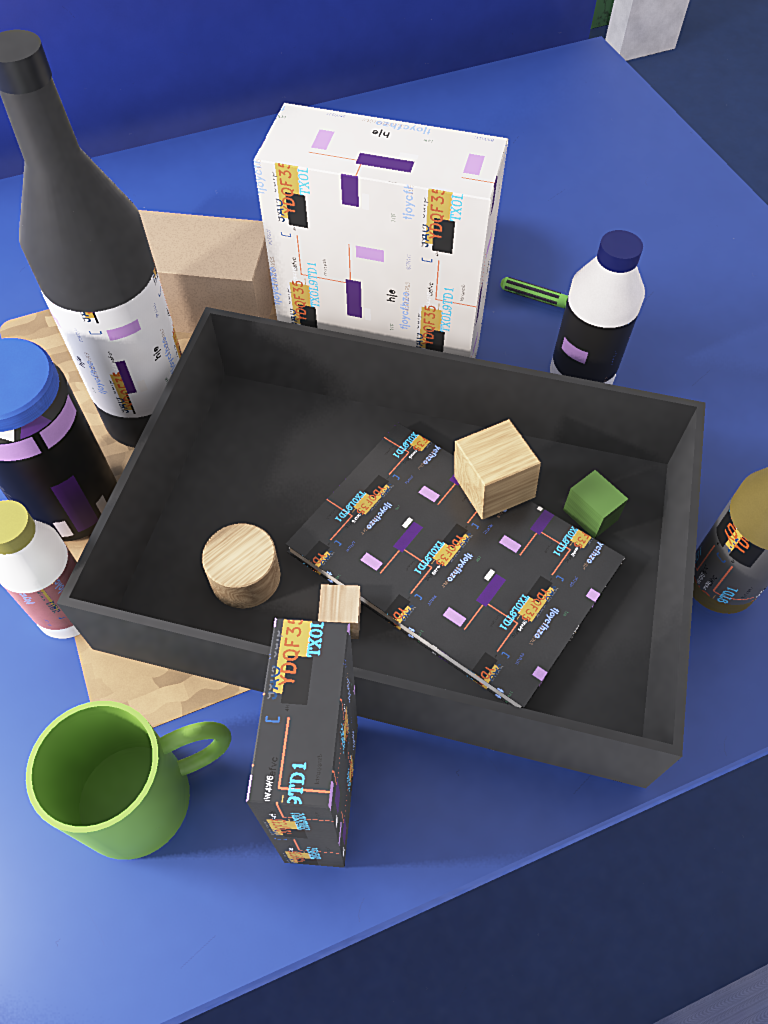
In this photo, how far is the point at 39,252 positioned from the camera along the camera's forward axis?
1.651 ft

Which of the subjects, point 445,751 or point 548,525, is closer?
point 445,751

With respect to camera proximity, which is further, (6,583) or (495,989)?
(495,989)

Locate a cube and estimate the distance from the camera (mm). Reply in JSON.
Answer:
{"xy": [496, 469], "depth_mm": 579}

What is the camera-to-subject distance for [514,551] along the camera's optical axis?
0.598 meters

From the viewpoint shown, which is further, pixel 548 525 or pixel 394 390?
pixel 394 390

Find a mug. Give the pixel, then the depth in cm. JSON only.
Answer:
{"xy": [111, 774], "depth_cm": 52.8}

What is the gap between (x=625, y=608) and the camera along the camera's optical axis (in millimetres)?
589

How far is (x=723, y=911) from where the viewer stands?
133.7cm

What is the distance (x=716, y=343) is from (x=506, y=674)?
1.227 ft

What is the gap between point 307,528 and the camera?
0.608 m

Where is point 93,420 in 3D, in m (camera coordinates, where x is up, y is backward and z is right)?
(0.075, -0.679, -0.238)

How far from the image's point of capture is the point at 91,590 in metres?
0.542

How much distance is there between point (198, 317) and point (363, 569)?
27.9 cm

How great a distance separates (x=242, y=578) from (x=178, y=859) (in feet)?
0.585

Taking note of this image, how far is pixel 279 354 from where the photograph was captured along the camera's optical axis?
660 millimetres

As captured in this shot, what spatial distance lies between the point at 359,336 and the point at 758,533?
0.311 metres

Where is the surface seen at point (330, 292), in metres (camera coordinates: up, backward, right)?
(0.164, -0.618, -0.040)

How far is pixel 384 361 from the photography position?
0.635 m
